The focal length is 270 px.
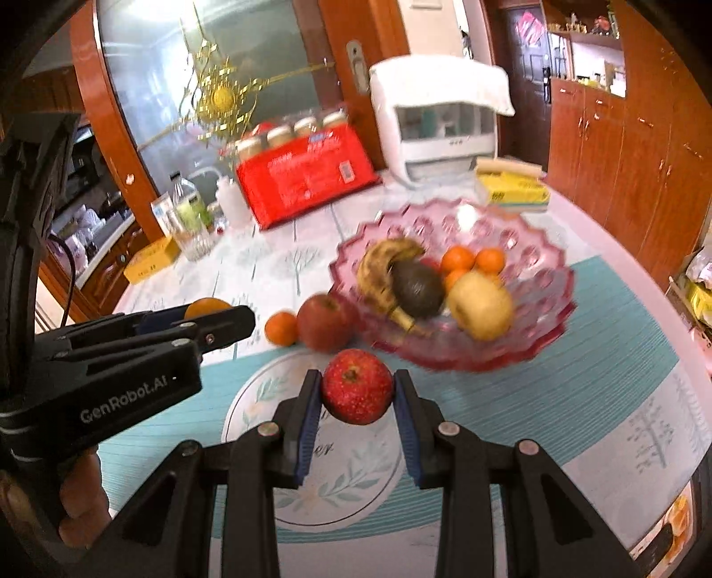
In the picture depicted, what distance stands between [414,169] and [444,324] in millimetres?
383

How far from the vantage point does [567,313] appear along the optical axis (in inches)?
7.72

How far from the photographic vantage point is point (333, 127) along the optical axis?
0.50 metres

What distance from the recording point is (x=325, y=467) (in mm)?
220

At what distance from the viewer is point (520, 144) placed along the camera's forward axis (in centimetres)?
229.4

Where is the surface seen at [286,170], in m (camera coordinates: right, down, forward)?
(-0.144, -0.277, 0.496)

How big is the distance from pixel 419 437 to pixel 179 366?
7.8 cm

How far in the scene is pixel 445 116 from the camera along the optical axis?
17.33 inches

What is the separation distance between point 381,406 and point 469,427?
164 mm

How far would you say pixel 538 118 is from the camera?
182.0cm

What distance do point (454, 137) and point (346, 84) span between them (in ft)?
1.02

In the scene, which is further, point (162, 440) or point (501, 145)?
point (501, 145)

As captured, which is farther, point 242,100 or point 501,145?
point 501,145

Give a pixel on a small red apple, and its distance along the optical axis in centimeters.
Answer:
(357, 386), 10.3 centimeters

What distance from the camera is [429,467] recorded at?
66 mm

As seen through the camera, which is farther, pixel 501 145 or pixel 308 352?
pixel 501 145

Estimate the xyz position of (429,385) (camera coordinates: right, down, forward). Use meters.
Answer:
(0.073, 0.080, 0.258)

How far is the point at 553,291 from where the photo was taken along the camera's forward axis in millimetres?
236
